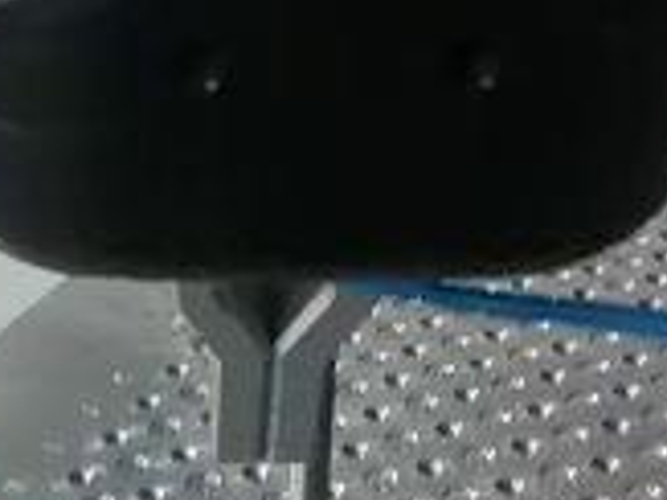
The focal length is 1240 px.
1. depth from camera for the point at (83,444)
In meters, please.
0.323
2. The point at (178,497) is how far from the camera in meters?
0.303
3. Say the depth of the point at (579,379). In meters, please.
0.370
4. How far into the scene is the point at (47,370), counting from the camera in meters?
0.357
5. Between the point at (83,444) and the point at (137,473), what's the distance in meters?
0.021
